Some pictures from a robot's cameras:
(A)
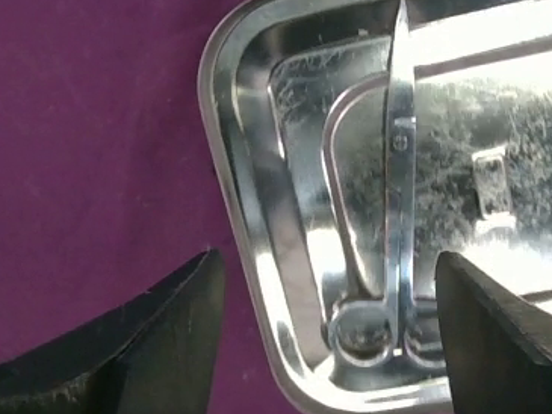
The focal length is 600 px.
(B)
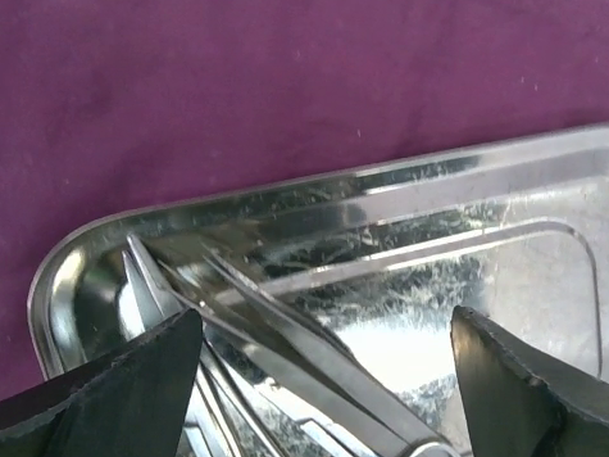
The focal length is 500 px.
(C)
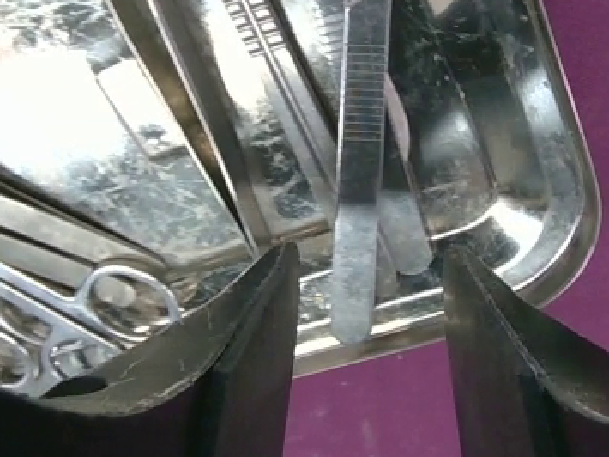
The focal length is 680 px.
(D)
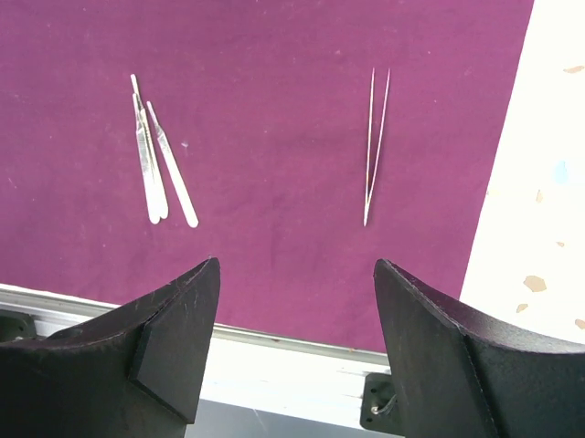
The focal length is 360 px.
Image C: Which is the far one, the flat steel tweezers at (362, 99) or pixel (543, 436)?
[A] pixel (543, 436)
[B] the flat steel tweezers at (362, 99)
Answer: B
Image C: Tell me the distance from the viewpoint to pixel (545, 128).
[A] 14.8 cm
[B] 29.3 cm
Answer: A
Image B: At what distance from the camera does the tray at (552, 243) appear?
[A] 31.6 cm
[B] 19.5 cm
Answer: B
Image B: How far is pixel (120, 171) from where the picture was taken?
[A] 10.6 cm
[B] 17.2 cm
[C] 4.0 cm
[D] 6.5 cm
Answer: B
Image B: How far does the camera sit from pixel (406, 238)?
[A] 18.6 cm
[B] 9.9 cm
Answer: A
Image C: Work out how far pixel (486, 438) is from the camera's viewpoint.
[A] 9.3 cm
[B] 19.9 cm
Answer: A
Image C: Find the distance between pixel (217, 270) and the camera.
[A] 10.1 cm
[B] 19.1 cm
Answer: B
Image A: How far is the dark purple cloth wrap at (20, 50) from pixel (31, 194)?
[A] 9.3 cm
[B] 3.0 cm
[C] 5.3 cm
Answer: C
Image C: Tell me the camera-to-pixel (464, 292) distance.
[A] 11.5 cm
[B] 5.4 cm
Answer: A
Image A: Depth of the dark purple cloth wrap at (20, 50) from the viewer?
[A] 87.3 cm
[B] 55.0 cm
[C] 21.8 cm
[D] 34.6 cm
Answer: C
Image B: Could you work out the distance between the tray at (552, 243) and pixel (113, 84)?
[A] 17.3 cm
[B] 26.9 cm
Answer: A
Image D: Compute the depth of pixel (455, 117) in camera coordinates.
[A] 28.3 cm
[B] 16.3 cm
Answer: A
